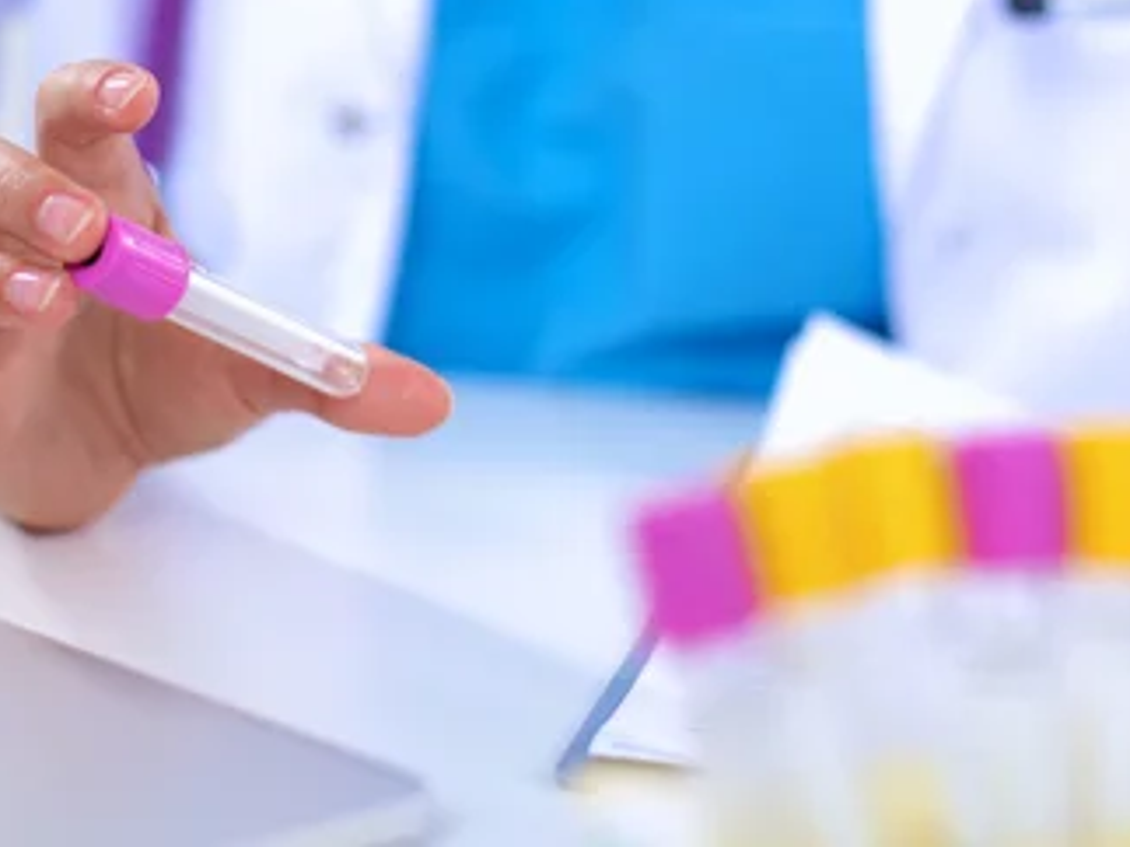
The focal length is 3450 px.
[request] How long is the clear test tube at pixel (x=211, y=309) at its longest point (m)? Leave out the unit.
[reply] 0.066
[request] Tell me the width of the clear test tube at pixel (x=211, y=309) in the real world. (Unit: m) Leave out the unit.
[reply] 0.012
[request] Along the viewing direction, how far away is the clear test tube at pixel (x=211, y=309) (m)? Leave out the unit.
[reply] 0.778
[request] Say the depth of the yellow test tube cap at pixel (x=1124, y=495). (Unit: m) Leave out the unit.
[reply] 0.522
[request] what is distance between the clear test tube at pixel (x=211, y=309) and the yellow test tube cap at pixel (x=1124, y=495)
(Unit: m) Leave out the unit.
[reply] 0.299
